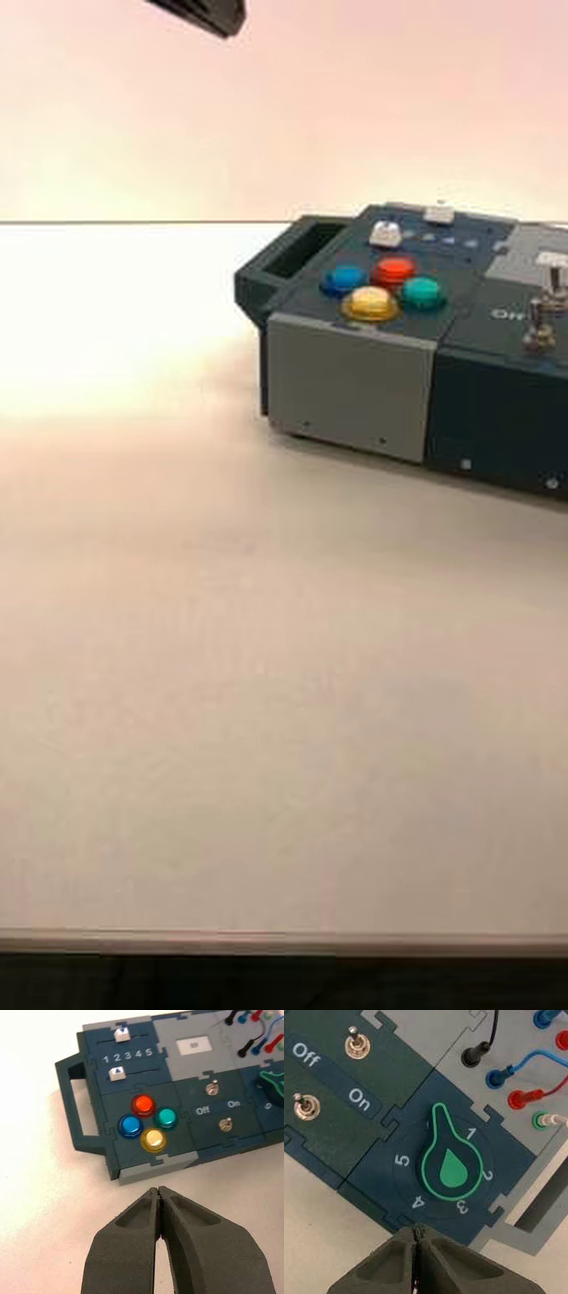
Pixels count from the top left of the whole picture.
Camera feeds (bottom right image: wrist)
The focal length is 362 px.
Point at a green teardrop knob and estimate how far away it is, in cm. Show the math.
Pixel: (449, 1163)
Opposite edges: (426, 1148), (482, 1159)
Size in pixels = sqrt((482 - 426)^2 + (1159 - 1148)^2) = 57 px
Real size ≈ 3.8 cm
Depth = focal length * real size / size in pixels = 362 * 3.8 / 57 = 24.1 cm
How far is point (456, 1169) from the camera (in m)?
0.238
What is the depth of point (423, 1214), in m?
0.259
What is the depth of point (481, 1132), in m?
0.261
